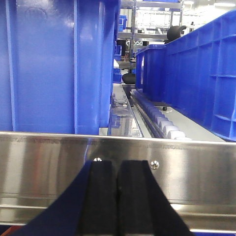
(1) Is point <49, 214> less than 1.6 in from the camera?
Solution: no
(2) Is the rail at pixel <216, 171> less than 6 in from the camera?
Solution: no
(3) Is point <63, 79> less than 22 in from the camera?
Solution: yes
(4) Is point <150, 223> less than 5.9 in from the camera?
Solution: yes
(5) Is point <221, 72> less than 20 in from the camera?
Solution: yes
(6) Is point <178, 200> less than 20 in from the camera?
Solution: yes
